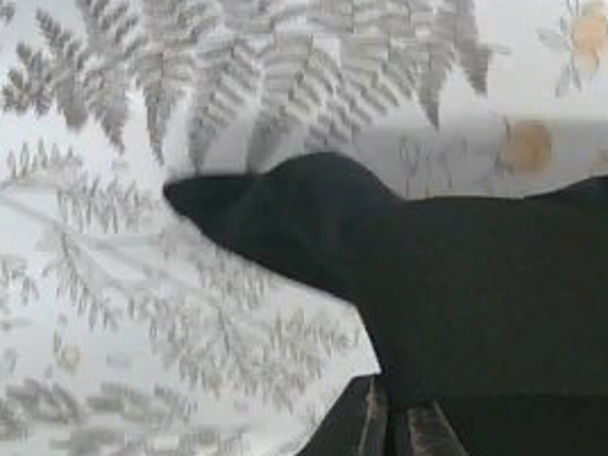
- the spot at (221, 343) observed depth (cm): 32
- the spot at (203, 252) distance from lens (cm): 31
- depth to the spot at (359, 137) (cm): 30
- range to the spot at (259, 373) (cm): 33
